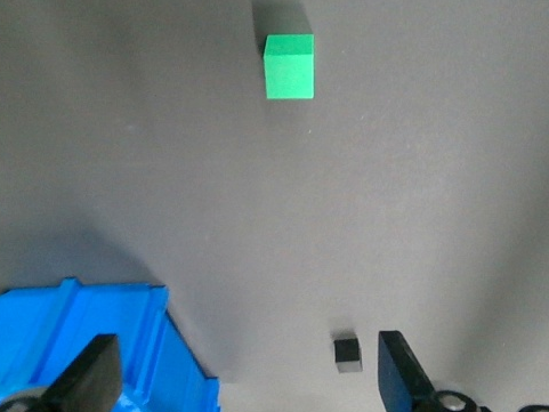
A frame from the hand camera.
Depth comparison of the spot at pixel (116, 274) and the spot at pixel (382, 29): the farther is the spot at pixel (116, 274).
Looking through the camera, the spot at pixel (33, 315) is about 56 cm away.
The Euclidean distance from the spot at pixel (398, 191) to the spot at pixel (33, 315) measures 47 cm.
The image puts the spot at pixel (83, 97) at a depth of 38 cm.
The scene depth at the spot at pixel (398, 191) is 43 cm.
